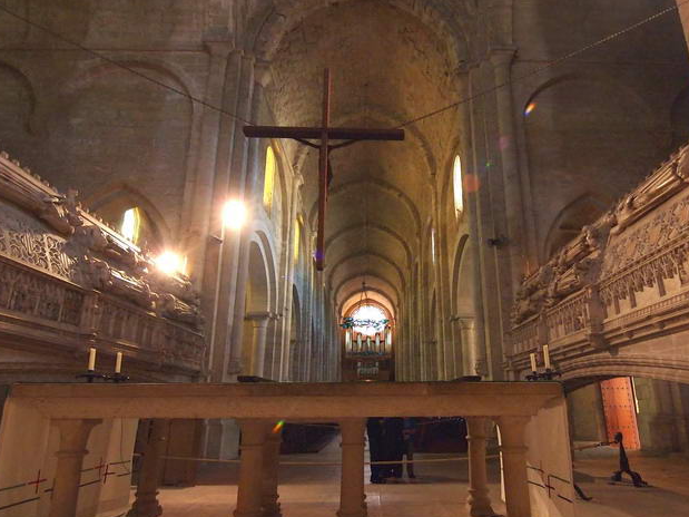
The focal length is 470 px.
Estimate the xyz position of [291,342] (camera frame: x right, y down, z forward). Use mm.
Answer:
(-2137, 3439, 19469)

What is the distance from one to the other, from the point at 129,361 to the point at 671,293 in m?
7.52

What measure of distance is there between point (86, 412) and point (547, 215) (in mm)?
10303

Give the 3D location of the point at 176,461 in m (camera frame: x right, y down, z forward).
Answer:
(-2.16, 2.63, 6.26)

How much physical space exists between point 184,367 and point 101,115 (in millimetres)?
6842

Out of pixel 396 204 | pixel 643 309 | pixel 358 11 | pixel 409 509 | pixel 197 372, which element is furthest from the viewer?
pixel 396 204

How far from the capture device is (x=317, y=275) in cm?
2704

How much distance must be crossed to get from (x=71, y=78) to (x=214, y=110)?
375cm

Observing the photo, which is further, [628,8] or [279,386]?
[628,8]

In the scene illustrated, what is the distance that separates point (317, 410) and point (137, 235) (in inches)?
427

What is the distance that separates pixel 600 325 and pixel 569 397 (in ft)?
26.1

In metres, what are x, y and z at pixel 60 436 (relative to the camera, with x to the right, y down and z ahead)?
(-1.94, 1.22, 3.38)

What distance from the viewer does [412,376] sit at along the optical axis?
88.9 ft

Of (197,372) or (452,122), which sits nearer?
(197,372)

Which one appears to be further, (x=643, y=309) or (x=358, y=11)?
(x=358, y=11)

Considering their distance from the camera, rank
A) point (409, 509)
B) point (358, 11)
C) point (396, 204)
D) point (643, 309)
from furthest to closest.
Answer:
point (396, 204) > point (358, 11) > point (643, 309) > point (409, 509)

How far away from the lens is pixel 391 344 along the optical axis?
43.2 m

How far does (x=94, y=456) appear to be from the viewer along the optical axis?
4388 mm

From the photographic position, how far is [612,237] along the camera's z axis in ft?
21.1

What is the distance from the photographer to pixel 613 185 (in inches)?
433

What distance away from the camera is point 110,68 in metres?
12.3

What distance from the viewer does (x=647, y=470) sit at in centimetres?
746

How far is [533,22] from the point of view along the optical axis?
12229mm
